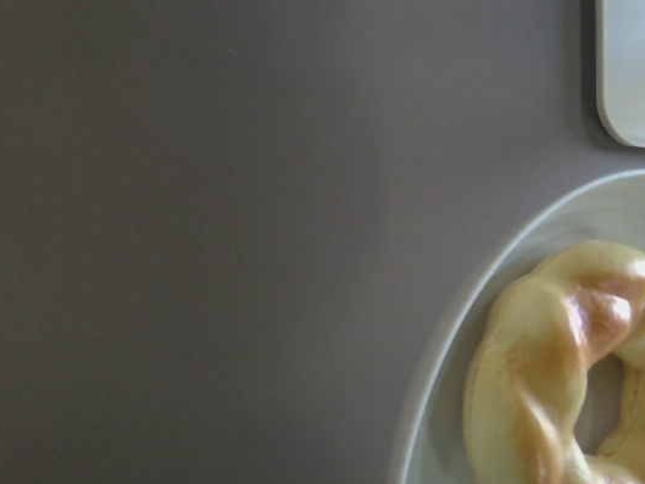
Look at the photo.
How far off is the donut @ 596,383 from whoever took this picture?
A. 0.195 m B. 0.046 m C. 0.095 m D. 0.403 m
A
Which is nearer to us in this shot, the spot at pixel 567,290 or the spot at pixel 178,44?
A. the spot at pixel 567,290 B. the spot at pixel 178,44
A
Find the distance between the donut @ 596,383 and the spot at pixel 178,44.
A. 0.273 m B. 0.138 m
A
